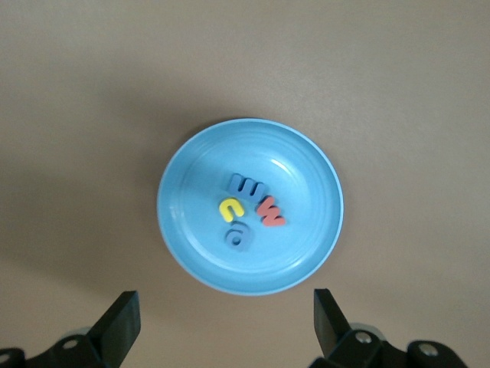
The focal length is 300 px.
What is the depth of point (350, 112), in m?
0.306
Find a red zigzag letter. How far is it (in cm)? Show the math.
Pixel: (268, 211)
Opposite edges: (263, 201), (276, 225)
Span in the image = √((276 − 263)² + (225 − 201)²) = 27 px
Physical span ≈ 3.1 cm
Depth = focal length × physical span / span in the image = 300 × 3.1 / 27 = 34.4 cm
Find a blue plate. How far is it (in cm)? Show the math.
Pixel: (246, 256)
Opposite edges: (157, 207), (343, 207)
Span in the image = 343 − 157 = 186 px
Physical span ≈ 19.5 cm
Depth = focal length × physical span / span in the image = 300 × 19.5 / 186 = 31.5 cm
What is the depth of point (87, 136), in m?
0.324
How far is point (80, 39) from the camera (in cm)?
30.0
